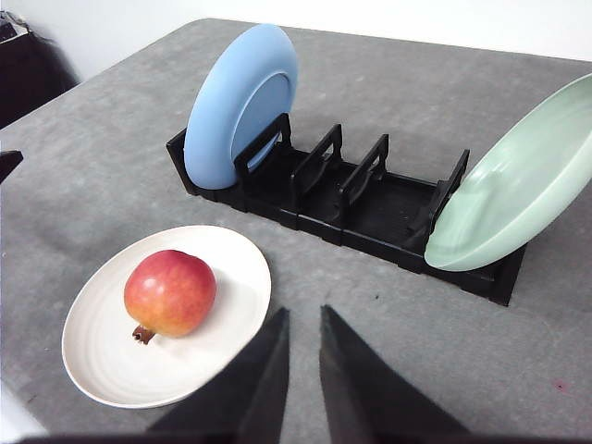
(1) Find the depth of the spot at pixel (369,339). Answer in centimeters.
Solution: I'd estimate 37.6cm.
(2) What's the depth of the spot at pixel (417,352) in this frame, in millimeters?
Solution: Somewhere near 361mm.
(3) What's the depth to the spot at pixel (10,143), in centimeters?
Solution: The depth is 73.5cm.
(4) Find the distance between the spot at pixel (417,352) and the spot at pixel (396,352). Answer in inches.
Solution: That's roughly 0.7in.
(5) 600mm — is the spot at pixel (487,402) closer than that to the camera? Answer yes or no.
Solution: yes
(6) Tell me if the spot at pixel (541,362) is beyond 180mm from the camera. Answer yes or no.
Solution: yes
